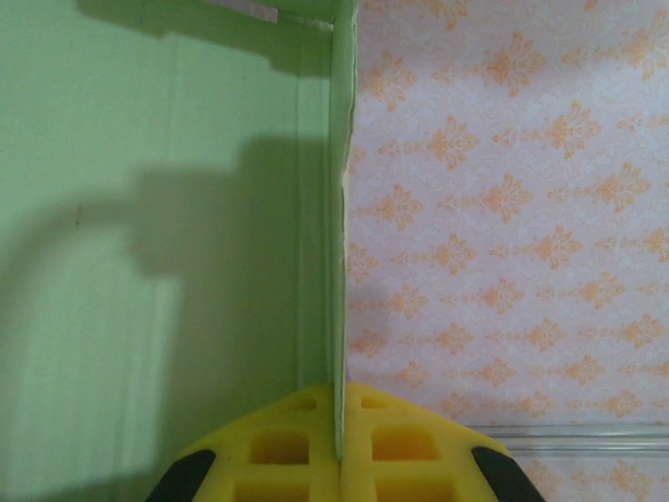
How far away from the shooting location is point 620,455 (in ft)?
2.03

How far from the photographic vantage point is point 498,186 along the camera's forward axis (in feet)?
1.53

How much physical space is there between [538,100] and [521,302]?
26.1cm

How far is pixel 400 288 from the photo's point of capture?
54.9cm

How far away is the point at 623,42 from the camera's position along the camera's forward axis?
38.3 centimetres

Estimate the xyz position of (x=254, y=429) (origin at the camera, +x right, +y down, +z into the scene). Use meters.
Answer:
(-0.015, 0.032, 0.071)

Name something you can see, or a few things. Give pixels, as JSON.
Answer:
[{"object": "box", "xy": [157, 261]}]

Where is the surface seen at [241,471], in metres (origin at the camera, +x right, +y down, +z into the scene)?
(-0.014, 0.033, 0.060)

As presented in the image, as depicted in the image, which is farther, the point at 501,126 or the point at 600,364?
the point at 600,364

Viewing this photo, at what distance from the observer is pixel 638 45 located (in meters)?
0.38

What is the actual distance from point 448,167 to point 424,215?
0.212 feet

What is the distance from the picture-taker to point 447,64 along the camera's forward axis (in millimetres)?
405

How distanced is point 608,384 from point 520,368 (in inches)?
5.34

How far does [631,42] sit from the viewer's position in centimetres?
38.2

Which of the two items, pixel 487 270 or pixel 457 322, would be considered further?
pixel 457 322

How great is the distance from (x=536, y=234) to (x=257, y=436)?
494 millimetres

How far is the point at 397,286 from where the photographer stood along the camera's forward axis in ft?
1.80

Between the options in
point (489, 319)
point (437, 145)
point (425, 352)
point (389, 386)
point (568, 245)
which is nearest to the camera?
point (437, 145)
